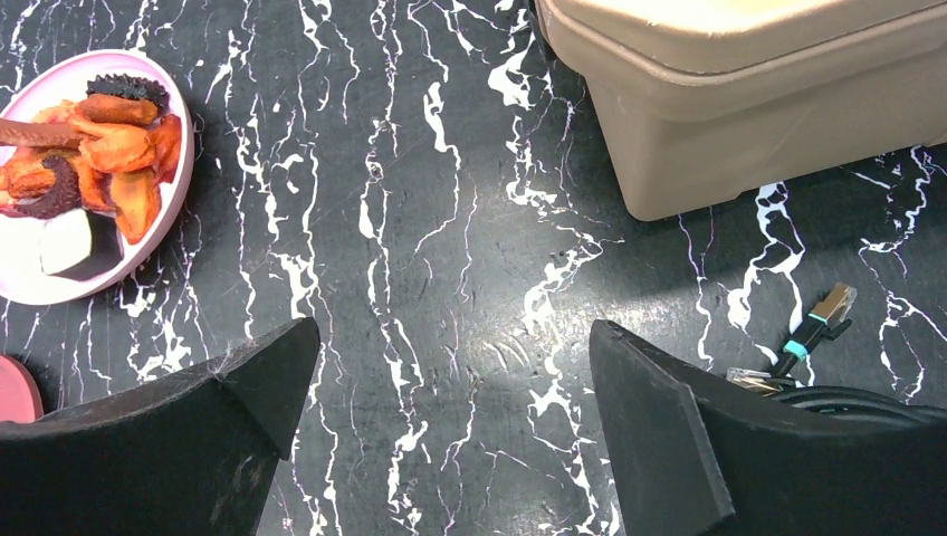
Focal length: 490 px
Input: How much farther forward along the gripper's pointing direction is the food at pixel (133, 189) than the fingertips?
Output: Approximately 18.7 cm
Input: Determine if the end effector, advanced 6 cm along its pointing direction, would still be short of the pink plate at pixel (28, 287). (Y/N)
Output: Y
Input: In this wrist-cam shot, is the food at pixel (133, 189) on the left or the right side of the fingers?
Output: Left
Input: Compute the distance from the fingertips to the large tan toolbox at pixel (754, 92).
Output: Approximately 10.2 cm
Input: Is the pink plate at pixel (28, 287) positioned to the left or right of the gripper in this frame?
Output: Left
